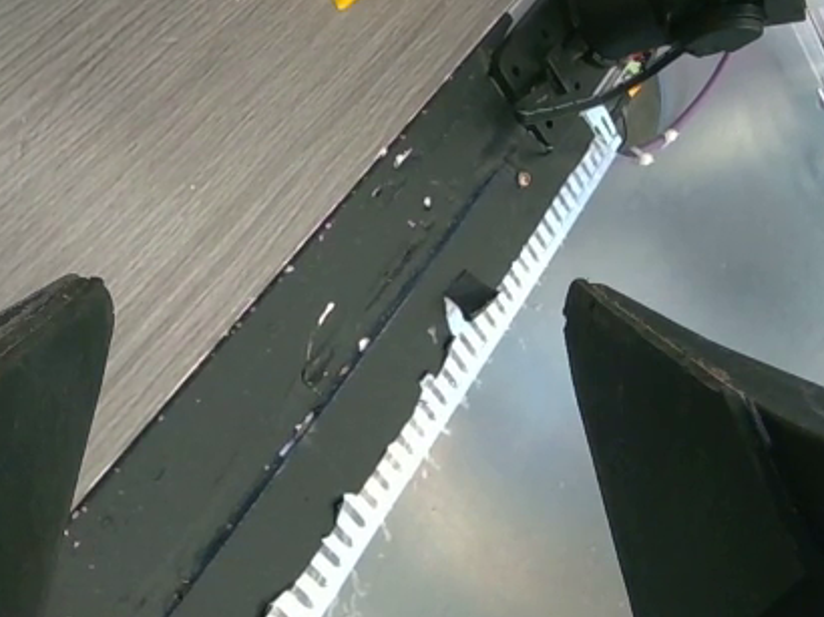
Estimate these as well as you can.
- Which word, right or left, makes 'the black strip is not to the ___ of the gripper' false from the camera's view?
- left
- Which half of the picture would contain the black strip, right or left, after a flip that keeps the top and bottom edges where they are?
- right
